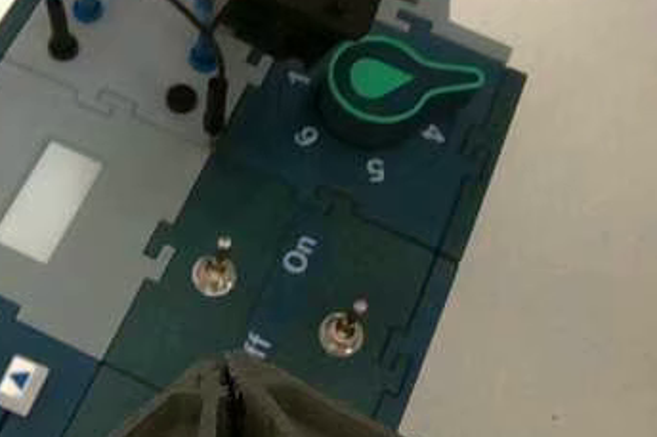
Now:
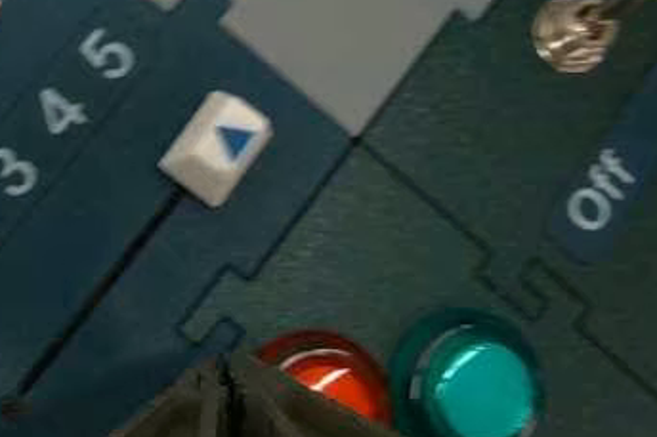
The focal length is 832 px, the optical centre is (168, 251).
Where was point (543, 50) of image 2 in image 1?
[199, 287]
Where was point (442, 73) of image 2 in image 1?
[144, 314]
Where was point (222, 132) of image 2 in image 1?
[13, 376]
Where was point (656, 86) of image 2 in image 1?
[272, 290]
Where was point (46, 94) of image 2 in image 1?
out of view
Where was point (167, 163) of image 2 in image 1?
out of view
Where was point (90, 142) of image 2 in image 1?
out of view
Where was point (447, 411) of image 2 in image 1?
out of view
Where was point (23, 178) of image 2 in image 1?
out of view
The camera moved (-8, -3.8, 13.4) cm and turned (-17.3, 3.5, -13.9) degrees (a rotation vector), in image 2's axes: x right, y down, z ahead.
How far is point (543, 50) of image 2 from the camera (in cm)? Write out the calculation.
Match in image 1: (199, 287)
Lens distortion: small
Without the rotation = (199, 287) rotated by (17.3, -3.5, 13.9) degrees = (170, 34)
Shift in x = 170 − 543 = -373 px
Pixels from centre = 170 − 168 = 2 px
Depth = (focal length × move right − pixels from centre × move ahead) ÷ shift = (832 × (-8) − 2 × 13.4) ÷ (-373) = (-6656 − 26.8) ÷ (-373) = -6682.8 ÷ (-373) = 17.9 cm
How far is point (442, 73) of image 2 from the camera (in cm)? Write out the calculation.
Match in image 1: (144, 314)
Lens distortion: small
Without the rotation = (144, 314) rotated by (17.3, -3.5, 13.9) degrees = (108, 47)
Shift in x = 108 − 442 = -334 px
Pixels from centre = 108 − 168 = -60 px
Depth = (focal length × move right − pixels from centre × move ahead) ÷ shift = (832 × (-8) − (-60) × 13.4) ÷ (-334) = (-6656 − (-804)) ÷ (-334) = -5852 ÷ (-334) = 17.5 cm
